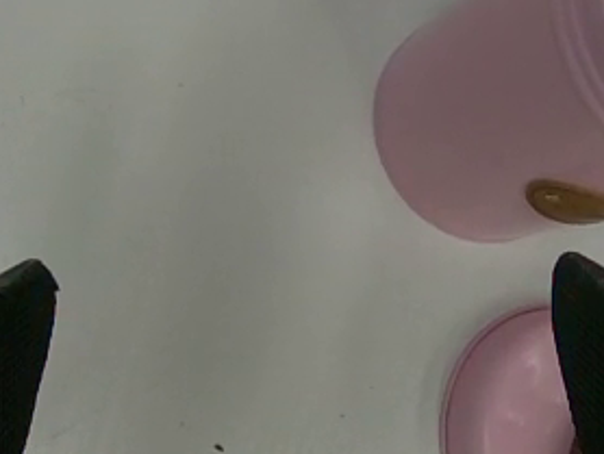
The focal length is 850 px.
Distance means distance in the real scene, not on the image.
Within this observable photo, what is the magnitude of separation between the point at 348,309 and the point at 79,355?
0.355 ft

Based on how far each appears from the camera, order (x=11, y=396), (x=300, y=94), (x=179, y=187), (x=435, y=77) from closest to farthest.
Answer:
(x=11, y=396) < (x=435, y=77) < (x=179, y=187) < (x=300, y=94)

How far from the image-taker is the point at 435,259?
37.0cm

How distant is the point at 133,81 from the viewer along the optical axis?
1.117 ft

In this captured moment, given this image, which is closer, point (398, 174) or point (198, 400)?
point (198, 400)

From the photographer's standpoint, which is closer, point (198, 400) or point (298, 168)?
point (198, 400)

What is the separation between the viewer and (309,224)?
0.354 metres

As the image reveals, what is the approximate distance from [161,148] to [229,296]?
0.065 m

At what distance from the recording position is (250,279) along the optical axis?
1.127 feet

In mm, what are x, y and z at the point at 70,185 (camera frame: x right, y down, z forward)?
(-89, -16, 327)

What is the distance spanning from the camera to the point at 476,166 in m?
0.313

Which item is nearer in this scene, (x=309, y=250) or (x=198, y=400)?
(x=198, y=400)

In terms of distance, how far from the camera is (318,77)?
365mm

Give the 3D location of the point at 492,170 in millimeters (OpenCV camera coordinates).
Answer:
(68, -21, 306)

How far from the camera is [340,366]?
0.350 metres

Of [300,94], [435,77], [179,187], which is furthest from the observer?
[300,94]

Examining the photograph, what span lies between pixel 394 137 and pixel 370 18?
6.1 centimetres

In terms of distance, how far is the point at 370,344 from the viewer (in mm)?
355

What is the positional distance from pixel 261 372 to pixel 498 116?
0.136m

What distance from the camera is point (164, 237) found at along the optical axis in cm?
33.5

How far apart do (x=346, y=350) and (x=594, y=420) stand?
0.742 feet

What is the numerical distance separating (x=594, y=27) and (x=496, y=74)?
1.90 inches

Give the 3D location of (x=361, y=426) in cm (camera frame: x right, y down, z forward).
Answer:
(2.4, 8.0, 34.9)
